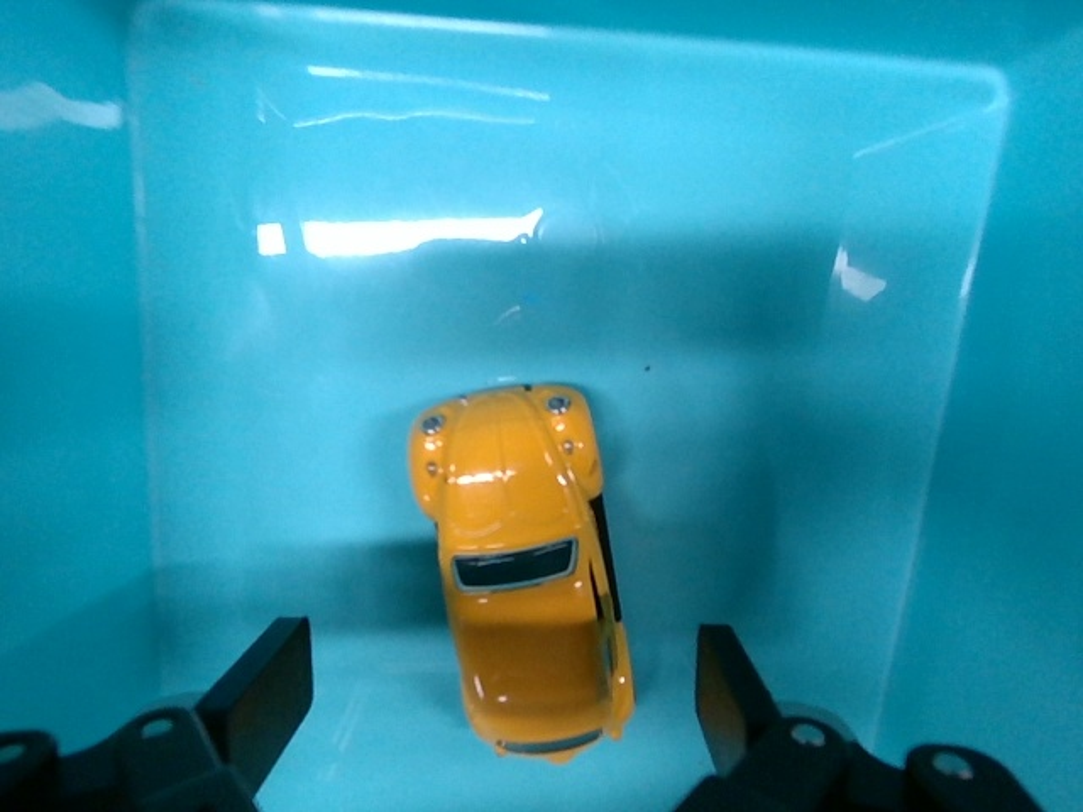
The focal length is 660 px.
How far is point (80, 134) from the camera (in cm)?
14.7
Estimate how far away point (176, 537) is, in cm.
18.6
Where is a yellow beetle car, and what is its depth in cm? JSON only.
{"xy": [505, 466], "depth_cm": 15.6}
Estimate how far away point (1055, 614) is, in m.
0.149
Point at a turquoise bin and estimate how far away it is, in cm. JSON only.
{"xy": [780, 224], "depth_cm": 17.3}
